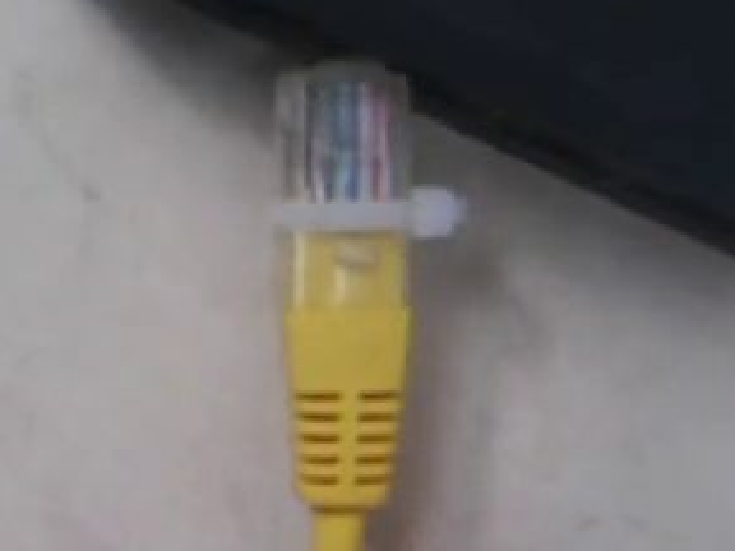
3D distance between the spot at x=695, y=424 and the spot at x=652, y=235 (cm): 2
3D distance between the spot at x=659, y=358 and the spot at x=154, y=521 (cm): 6
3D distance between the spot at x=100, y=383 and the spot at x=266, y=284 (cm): 2
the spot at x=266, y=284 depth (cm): 13
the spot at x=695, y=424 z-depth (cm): 14
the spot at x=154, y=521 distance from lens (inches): 5
